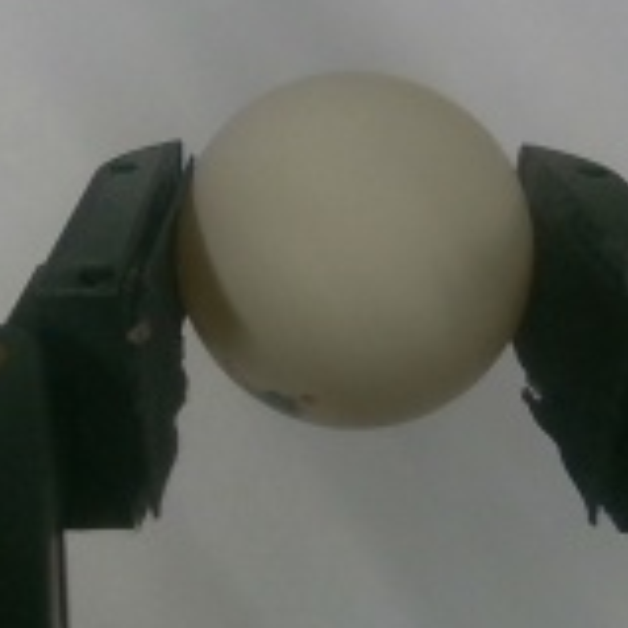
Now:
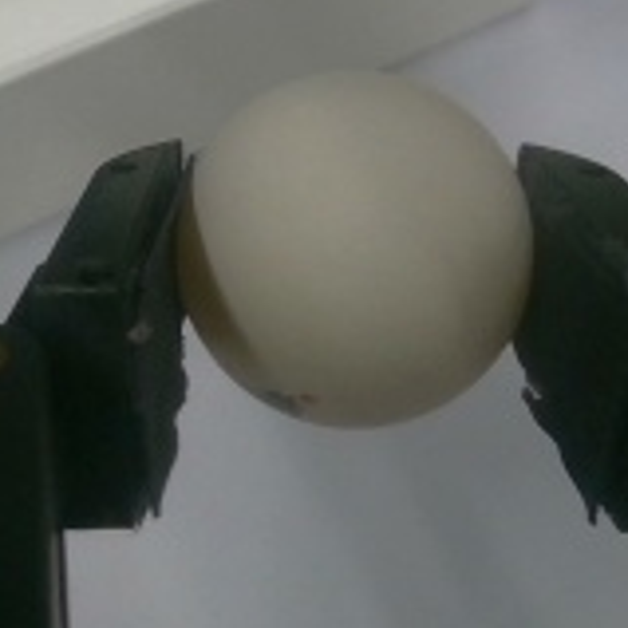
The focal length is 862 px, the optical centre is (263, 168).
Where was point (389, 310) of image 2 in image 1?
moved
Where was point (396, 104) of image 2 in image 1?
moved
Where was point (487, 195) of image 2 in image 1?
moved
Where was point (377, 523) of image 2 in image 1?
out of view
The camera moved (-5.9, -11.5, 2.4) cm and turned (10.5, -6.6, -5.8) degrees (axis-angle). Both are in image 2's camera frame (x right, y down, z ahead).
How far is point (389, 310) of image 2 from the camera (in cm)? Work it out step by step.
Same point in image 1: it moved, so can't triangulate
Depth: about 8.3 cm
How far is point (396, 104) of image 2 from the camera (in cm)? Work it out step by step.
Same point in image 1: it moved, so can't triangulate
Depth: about 9.6 cm
